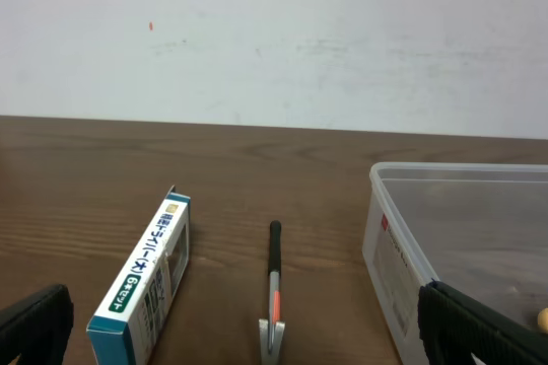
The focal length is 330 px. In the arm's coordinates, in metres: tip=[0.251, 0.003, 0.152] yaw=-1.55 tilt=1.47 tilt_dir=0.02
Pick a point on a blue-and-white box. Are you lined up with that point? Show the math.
Blue-and-white box: pixel (117, 327)
Where the gripper would land, going straight down: below the picture
Gap right in the picture ≈ -0.036 m
Gap up in the picture ≈ -0.009 m (measured parallel to the ground, though from here the point appears above the landing spot)
Picture right, in the arm's axes = (cos(yaw), sin(yaw)) = (cos(-1.55), sin(-1.55)) = (0.021, -1.000)
Picture up, in the arm's axes = (-sin(yaw), cos(yaw)) = (1.000, 0.021)
Move = gap right × picture right + gap up × picture up = -0.036 × (0.021, -1.000) + (-0.009) × (1.000, 0.021) = (-0.010, 0.036) m
New position = tip + move = (0.251, 0.003) + (-0.010, 0.036) = (0.241, 0.039) m
Length of the move = √((-0.010)² + 0.036²) = 0.037 m
Lined up (within 0.02 m)? 0.037 ≥ 0.02, so no
